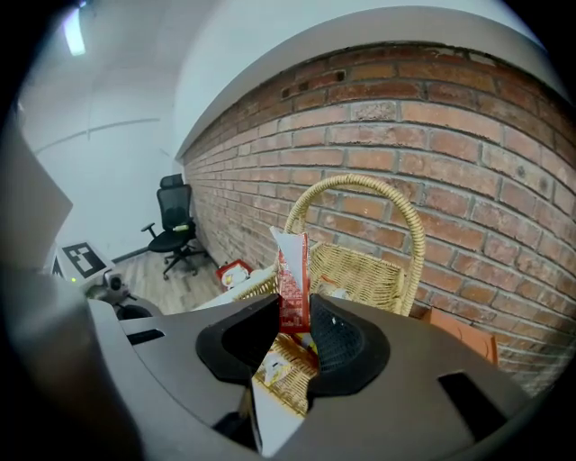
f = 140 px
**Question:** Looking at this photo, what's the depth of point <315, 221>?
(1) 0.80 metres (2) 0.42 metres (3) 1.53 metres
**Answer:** 2

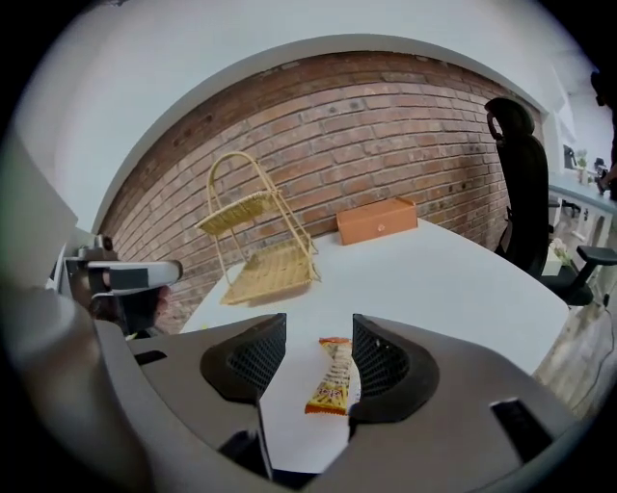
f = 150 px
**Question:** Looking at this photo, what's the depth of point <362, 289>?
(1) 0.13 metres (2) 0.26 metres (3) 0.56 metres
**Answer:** 2

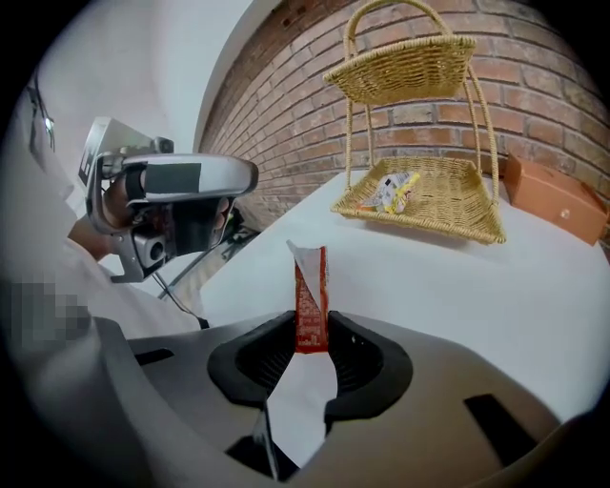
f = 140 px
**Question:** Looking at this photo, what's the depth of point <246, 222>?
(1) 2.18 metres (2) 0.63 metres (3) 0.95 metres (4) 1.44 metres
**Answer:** 1

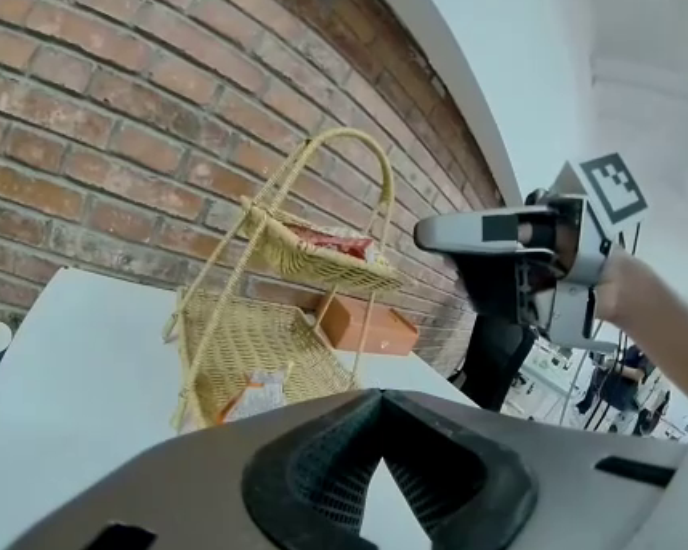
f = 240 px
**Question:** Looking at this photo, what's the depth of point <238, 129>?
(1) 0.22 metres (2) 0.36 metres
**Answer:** 2

